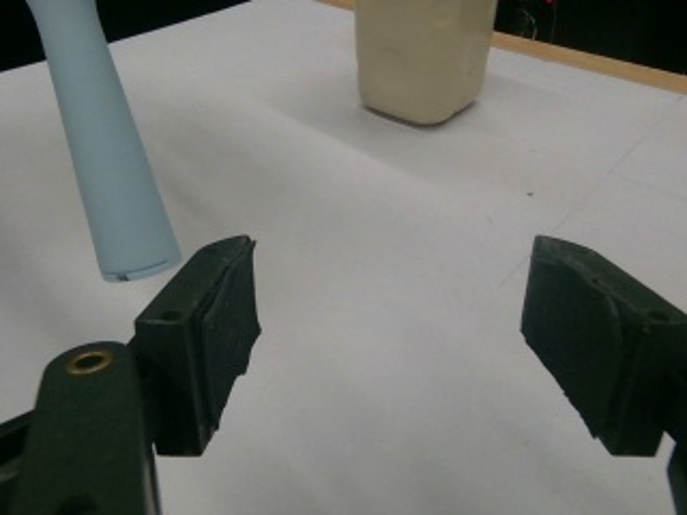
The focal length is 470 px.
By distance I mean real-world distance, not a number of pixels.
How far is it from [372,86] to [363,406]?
24.7 centimetres

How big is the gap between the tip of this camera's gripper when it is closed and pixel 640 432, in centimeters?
5.7

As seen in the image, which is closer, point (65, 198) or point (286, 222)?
point (286, 222)

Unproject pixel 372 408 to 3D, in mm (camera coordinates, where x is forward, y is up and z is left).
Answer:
(185, -60, -12)

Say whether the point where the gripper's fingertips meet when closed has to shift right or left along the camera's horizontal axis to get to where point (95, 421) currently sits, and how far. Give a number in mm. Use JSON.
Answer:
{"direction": "left", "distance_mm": 41}

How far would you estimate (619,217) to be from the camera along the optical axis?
0.262 meters

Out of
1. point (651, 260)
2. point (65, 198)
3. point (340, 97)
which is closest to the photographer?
point (651, 260)

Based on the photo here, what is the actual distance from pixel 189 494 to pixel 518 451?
0.119 m

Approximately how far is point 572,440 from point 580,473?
12mm

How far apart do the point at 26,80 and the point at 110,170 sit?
38.2 centimetres

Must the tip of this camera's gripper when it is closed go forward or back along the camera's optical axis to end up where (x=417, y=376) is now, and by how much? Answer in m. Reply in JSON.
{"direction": "forward", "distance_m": 0.082}

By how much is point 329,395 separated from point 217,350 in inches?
4.65

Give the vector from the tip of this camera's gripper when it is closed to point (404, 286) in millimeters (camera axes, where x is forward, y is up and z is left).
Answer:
(120, -8, -19)

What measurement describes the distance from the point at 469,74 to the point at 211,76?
24.1cm

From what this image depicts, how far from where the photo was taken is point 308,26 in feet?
1.735

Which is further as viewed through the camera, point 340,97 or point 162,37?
point 162,37

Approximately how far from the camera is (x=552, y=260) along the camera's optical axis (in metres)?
0.092

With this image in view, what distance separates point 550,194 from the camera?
0.920ft

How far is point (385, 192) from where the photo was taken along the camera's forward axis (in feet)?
0.951

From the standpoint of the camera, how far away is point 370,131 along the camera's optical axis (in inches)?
13.62

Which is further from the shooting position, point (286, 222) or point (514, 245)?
point (286, 222)

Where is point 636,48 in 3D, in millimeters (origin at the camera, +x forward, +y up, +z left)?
(1410, 647, -906)

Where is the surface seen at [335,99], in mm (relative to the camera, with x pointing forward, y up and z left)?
(389, 131, 6)

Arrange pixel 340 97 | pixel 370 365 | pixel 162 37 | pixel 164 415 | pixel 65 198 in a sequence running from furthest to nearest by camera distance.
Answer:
1. pixel 162 37
2. pixel 340 97
3. pixel 65 198
4. pixel 370 365
5. pixel 164 415

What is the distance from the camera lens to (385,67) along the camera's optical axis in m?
0.328

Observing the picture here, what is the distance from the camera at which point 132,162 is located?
0.171m

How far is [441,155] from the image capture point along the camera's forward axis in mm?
319
